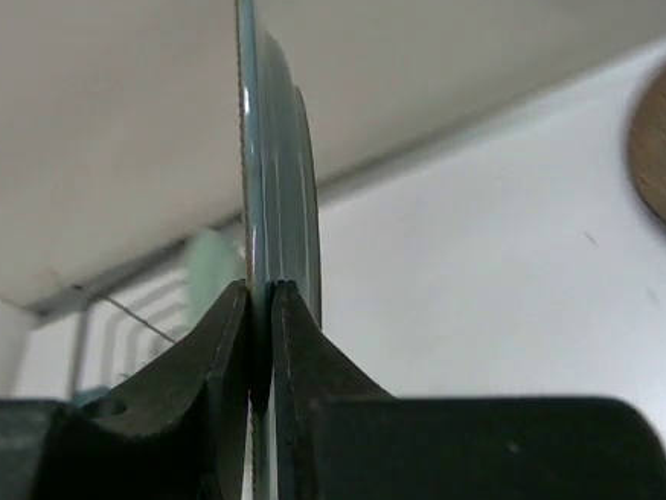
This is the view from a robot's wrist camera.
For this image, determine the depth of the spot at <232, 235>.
0.777 m

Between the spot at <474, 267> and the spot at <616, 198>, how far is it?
0.127 m

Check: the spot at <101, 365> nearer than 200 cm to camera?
yes

